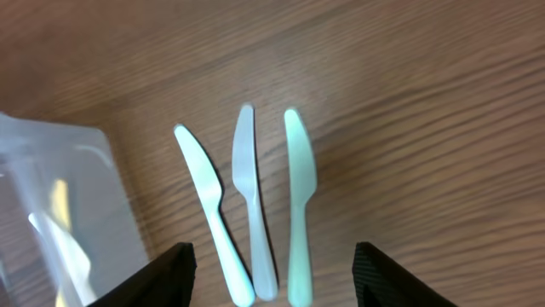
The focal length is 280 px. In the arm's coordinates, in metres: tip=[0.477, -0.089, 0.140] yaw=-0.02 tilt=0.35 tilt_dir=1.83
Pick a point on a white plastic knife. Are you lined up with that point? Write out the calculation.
White plastic knife: pixel (303, 180)
Where the gripper would land: (288, 177)
Offset right in the image ≈ 0.013 m
Offset up in the image ≈ -0.002 m
Image right, in the arm's axes = (cos(yaw), sin(yaw)) = (cos(-0.02), sin(-0.02)) = (1.000, -0.020)
Image up, in the arm's axes = (-sin(yaw), cos(yaw)) = (0.020, 1.000)
Move = offset right × image right + offset up × image up = 0.013 × (1.000, -0.020) + (-0.002) × (0.020, 1.000) = (0.013, -0.002) m
Target = tip + move = (0.477, -0.089) + (0.013, -0.002) = (0.490, -0.091) m
Distance to move = √(0.013² + (-0.002)²) = 0.013 m
Lined up (within 0.02 m)? 0.013 < 0.02, so yes
